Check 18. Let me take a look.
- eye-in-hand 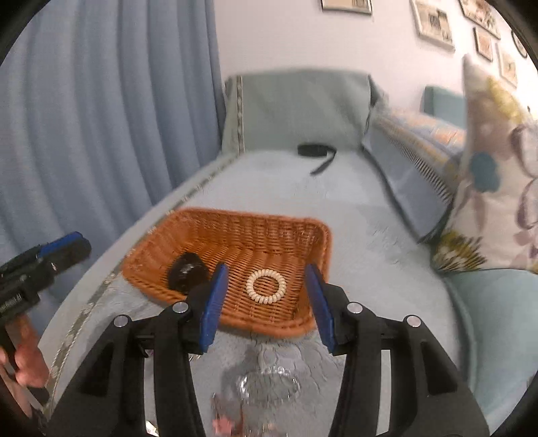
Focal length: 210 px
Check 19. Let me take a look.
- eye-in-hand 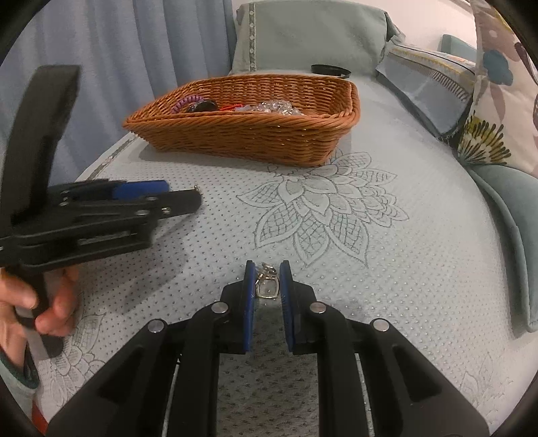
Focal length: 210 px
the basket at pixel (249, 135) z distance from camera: 176 mm
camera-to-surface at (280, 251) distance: 139 mm
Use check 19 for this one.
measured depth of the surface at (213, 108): 223 mm
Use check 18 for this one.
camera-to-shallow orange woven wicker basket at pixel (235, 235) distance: 362 mm
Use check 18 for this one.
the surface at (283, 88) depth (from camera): 911 mm
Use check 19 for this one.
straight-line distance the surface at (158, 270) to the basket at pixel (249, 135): 137 mm
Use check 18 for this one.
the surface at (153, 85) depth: 585 mm
